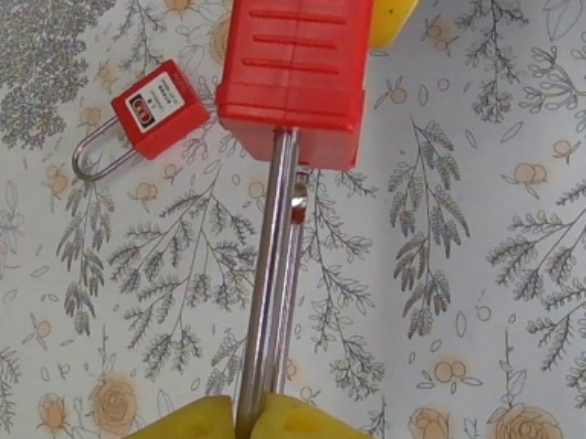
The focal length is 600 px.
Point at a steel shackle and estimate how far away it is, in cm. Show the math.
Position in the image: (270, 288)
Edge pixels: (257, 419), (296, 132)
Apparent span = sqrt((296 - 257)**2 + (419 - 132)**2) = 290 px
Physical span ~ 4.1 cm
Depth = focal length * physical span / apparent span = 600 * 4.1 / 290 = 8.5 cm
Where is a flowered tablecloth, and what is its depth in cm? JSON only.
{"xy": [560, 227], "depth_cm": 26.8}
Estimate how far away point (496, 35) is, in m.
0.30
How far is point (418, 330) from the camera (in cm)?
27.6
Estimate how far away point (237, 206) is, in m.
0.33
